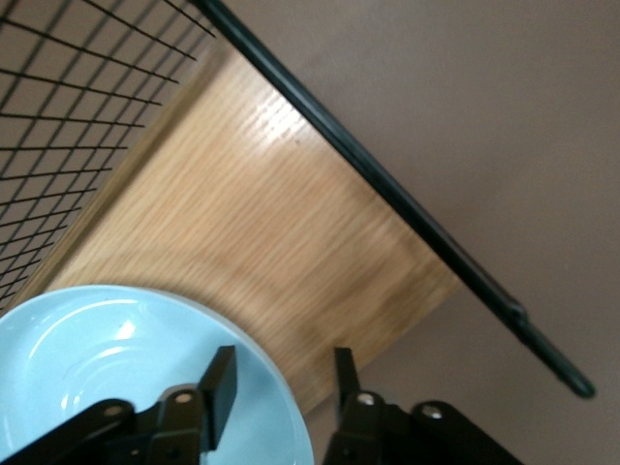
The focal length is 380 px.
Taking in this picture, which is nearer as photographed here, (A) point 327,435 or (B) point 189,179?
(B) point 189,179

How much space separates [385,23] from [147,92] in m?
0.209

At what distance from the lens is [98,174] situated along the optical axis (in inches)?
13.85

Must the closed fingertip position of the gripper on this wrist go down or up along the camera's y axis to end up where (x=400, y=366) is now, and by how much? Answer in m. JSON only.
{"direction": "down", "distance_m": 0.068}

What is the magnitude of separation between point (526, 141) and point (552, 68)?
0.058 meters

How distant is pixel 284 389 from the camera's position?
17.0cm

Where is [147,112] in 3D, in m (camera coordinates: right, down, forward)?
(-0.147, -0.108, 0.333)

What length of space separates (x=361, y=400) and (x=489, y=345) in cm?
27.9

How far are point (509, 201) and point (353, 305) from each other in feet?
0.696

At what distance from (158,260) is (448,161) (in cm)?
24.2

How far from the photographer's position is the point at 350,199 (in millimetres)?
164

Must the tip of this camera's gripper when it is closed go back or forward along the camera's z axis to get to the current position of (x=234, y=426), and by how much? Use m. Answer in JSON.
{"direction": "forward", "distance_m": 0.023}

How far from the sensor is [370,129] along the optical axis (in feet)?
1.032

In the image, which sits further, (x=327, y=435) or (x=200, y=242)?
(x=327, y=435)

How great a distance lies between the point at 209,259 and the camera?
0.178 meters

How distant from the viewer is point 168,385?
187 mm

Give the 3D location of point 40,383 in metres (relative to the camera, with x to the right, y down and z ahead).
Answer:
(-0.142, 0.078, 0.193)

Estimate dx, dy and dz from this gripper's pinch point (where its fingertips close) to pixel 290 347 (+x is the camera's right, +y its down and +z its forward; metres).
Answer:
(0.000, -0.004, 0.020)

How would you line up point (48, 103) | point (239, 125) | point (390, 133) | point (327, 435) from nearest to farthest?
point (239, 125) < point (390, 133) < point (48, 103) < point (327, 435)

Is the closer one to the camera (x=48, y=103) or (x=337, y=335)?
(x=337, y=335)

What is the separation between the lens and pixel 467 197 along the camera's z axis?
0.318 meters

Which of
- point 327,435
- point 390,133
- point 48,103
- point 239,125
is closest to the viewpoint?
point 239,125

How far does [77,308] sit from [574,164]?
1.190 feet

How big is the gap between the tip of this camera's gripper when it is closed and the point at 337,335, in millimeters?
30

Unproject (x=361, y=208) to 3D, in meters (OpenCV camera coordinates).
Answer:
(0.022, -0.011, 0.165)

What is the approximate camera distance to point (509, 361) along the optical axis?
0.346m

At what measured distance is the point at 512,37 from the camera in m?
0.288
